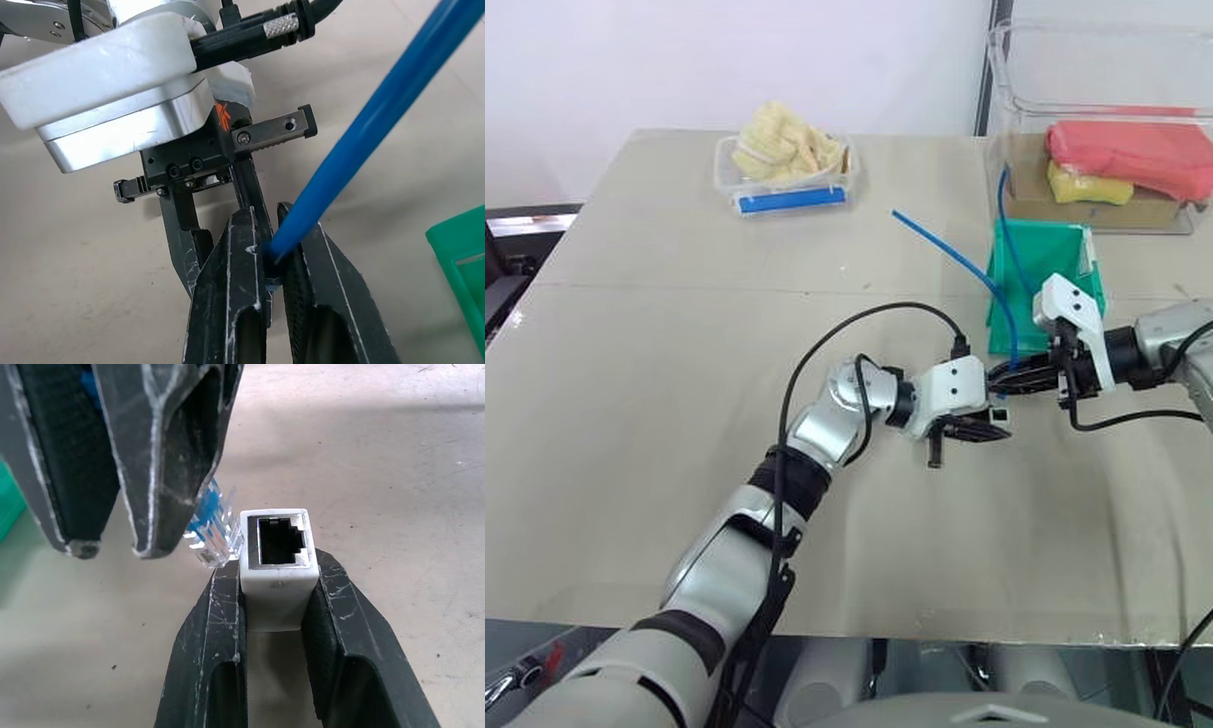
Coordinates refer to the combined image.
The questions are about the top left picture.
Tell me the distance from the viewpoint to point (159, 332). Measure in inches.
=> 5.7 inches
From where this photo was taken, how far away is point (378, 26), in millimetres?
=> 215 millimetres
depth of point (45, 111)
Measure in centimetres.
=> 7.0 centimetres
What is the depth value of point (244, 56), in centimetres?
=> 7.7 centimetres
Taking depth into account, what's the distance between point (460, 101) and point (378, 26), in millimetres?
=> 84 millimetres
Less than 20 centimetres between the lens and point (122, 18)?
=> yes
